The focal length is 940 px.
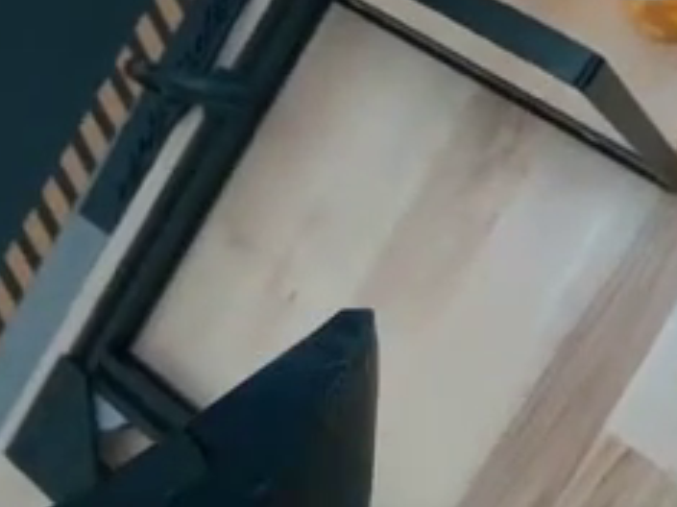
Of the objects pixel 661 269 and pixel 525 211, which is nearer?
pixel 661 269

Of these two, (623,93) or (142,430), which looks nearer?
(623,93)

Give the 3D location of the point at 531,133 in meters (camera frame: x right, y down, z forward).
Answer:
(0.090, -0.055, 0.422)

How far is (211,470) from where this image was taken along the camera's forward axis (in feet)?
0.228

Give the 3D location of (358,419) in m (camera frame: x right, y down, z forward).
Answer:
(0.002, 0.016, 0.092)

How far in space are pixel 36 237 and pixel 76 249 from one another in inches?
3.69

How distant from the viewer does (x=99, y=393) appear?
19.37 inches

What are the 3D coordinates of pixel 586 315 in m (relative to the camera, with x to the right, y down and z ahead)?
(0.109, 0.027, 0.403)

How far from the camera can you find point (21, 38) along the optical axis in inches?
67.35

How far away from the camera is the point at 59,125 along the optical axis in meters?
1.647

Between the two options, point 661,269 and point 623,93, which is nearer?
point 623,93

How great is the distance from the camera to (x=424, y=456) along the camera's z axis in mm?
429

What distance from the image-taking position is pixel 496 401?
0.417 meters

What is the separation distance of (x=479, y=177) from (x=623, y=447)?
137 mm

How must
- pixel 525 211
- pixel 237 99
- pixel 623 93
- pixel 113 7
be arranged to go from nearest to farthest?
pixel 623 93 → pixel 525 211 → pixel 237 99 → pixel 113 7

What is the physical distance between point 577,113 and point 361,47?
0.137 metres

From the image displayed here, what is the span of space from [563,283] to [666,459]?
8.6cm

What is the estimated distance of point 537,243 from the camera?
41.6 centimetres

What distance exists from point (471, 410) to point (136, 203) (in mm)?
210

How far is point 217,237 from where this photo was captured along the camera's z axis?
1.615 feet

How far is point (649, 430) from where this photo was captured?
38.6 centimetres

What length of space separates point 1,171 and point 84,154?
7.27 inches

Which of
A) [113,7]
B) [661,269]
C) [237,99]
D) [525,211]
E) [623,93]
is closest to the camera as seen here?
[623,93]
